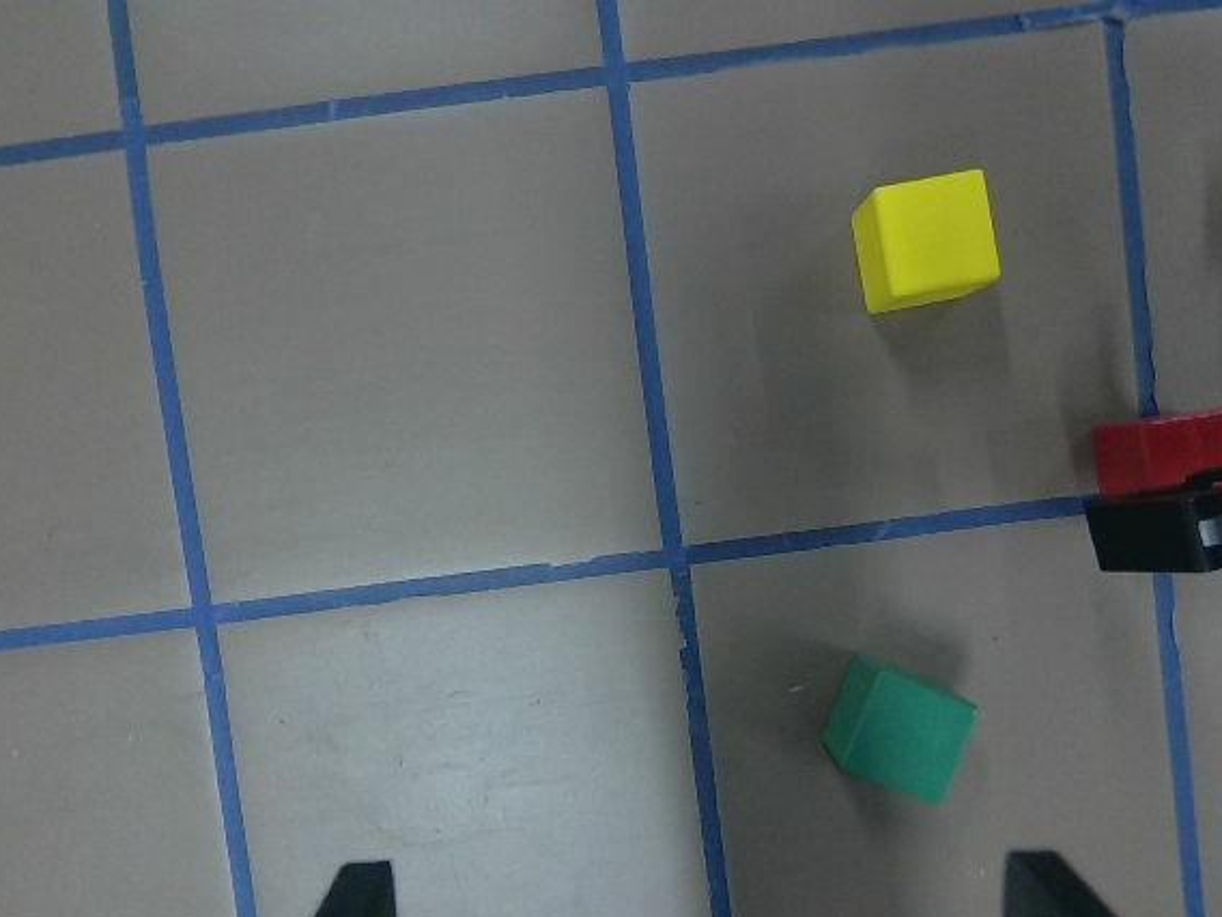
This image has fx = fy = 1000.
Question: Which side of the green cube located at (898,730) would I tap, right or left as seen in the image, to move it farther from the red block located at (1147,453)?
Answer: right

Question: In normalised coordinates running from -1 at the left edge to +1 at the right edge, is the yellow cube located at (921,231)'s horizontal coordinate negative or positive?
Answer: positive

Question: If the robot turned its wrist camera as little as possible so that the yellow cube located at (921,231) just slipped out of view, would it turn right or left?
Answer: left

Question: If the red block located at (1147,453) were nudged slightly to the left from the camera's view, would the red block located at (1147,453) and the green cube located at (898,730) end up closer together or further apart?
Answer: closer together

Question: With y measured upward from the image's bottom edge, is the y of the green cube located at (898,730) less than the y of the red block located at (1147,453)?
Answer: yes

